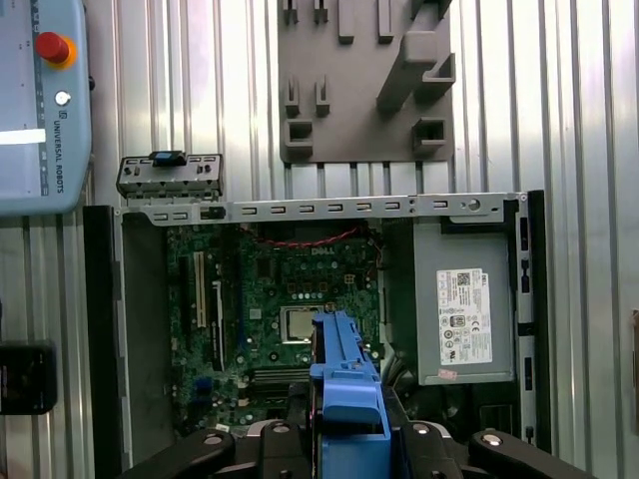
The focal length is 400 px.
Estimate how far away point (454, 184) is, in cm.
48.1
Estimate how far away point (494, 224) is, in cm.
30.9
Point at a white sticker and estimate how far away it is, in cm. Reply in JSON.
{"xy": [462, 288], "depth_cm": 32.0}
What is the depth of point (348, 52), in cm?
46.5
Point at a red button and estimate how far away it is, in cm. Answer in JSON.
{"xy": [52, 47], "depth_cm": 40.7}
